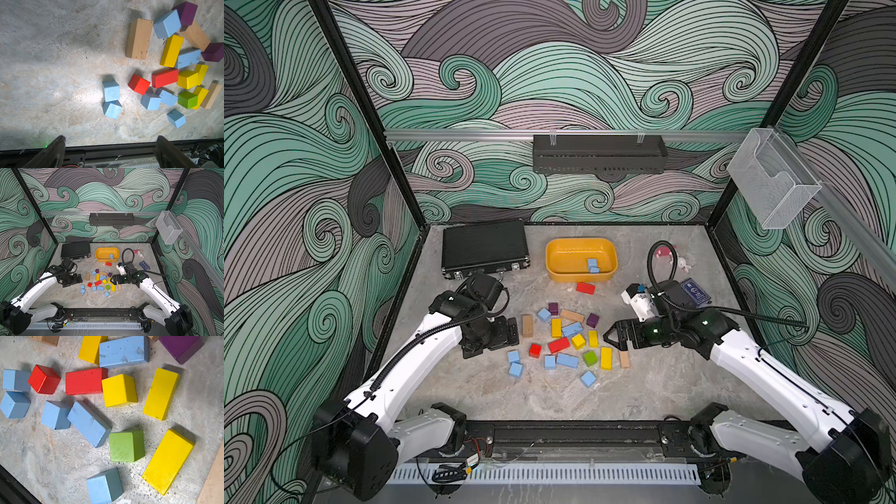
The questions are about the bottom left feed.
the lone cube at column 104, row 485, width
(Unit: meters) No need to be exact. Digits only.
0.04
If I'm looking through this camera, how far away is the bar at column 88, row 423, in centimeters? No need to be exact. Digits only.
26
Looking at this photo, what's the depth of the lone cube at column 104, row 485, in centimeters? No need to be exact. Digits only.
24
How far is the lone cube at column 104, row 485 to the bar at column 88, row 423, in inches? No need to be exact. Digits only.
3
